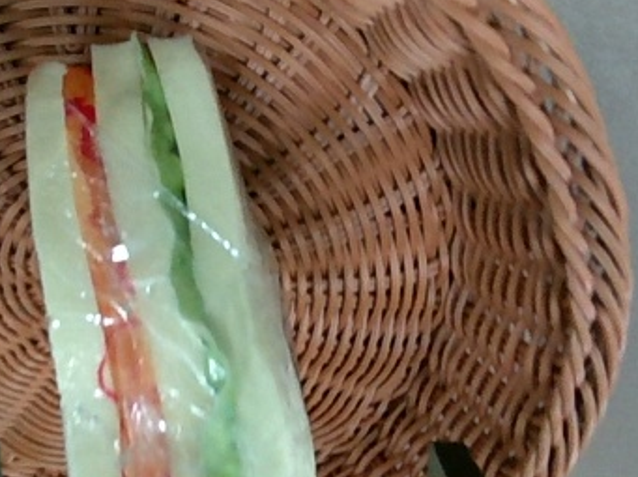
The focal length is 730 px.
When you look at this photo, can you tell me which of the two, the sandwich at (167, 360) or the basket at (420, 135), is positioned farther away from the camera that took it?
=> The basket is the more distant one.
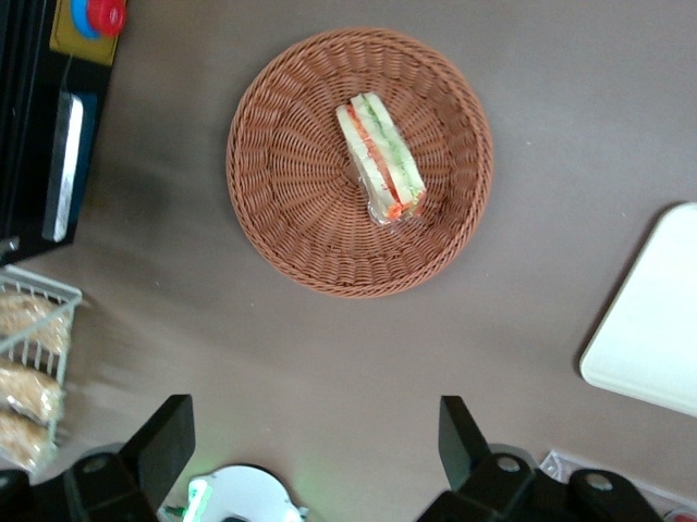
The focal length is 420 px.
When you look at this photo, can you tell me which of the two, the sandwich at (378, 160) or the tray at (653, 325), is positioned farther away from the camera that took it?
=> The tray is the more distant one.
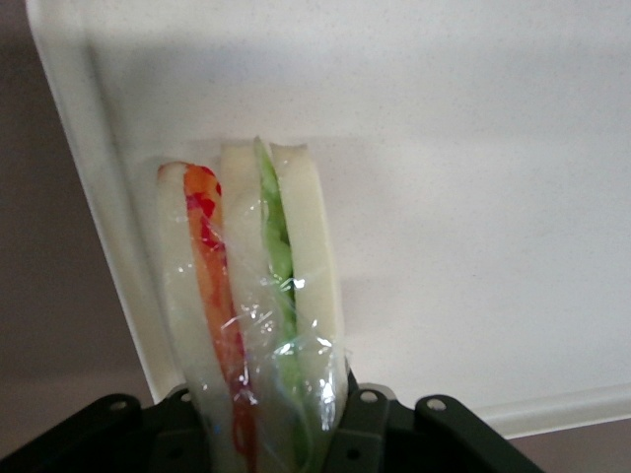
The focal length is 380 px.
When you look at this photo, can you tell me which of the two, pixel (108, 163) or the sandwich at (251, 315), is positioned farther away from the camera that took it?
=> Pixel (108, 163) is the more distant one.
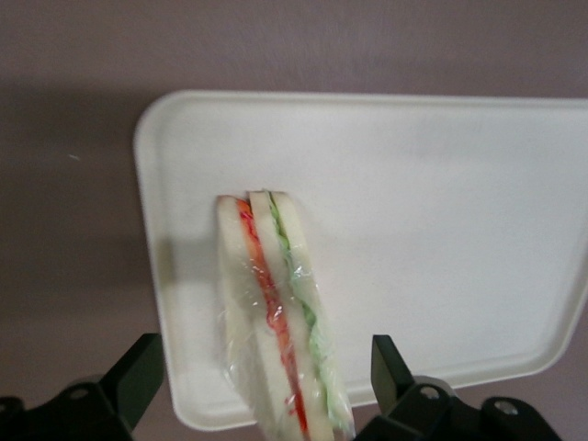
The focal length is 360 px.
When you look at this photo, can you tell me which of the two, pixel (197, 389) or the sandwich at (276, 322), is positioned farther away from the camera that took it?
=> Pixel (197, 389) is the more distant one.
